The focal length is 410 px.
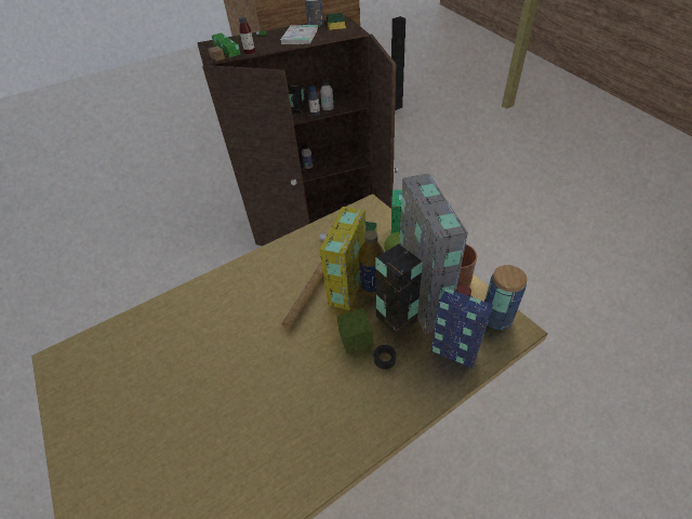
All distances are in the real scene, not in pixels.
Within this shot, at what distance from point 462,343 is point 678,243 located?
1903mm

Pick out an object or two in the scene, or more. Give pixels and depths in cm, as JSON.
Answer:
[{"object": "bottle", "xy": [369, 263], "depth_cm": 95.6}, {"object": "box", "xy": [343, 257], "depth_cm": 88.4}, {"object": "jar", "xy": [505, 295], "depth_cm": 85.9}]

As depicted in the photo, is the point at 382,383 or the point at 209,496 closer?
the point at 209,496

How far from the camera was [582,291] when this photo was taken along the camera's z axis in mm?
1907

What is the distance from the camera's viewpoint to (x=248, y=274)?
3.677 ft

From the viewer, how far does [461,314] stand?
785mm

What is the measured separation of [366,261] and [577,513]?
3.626 ft

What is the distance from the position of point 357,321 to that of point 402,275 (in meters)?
0.169

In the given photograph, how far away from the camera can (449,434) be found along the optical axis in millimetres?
1499

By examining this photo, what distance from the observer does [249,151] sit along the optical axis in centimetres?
181.3

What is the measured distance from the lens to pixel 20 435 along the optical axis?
5.236 ft

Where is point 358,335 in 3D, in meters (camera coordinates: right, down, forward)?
(0.027, 0.164, 0.893)

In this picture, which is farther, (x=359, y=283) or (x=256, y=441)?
(x=359, y=283)

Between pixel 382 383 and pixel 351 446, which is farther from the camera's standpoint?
pixel 382 383

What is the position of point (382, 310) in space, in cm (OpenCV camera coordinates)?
(8.3, 11.8, 95.0)

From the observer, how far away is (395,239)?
107.5 centimetres

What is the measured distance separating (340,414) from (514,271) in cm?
46.5

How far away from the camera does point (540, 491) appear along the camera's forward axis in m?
1.354
